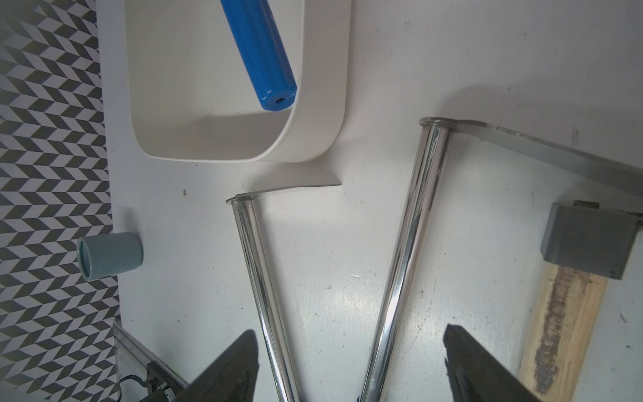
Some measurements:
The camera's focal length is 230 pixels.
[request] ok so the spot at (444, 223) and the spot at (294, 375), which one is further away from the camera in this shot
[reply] The spot at (294, 375).
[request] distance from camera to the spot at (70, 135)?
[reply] 19.1 in.
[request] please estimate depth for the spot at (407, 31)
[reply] 7.0 in.
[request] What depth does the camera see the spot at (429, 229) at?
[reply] 7.1 in.
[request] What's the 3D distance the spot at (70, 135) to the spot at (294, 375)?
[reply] 25.7 in.
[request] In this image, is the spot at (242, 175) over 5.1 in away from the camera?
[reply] Yes.
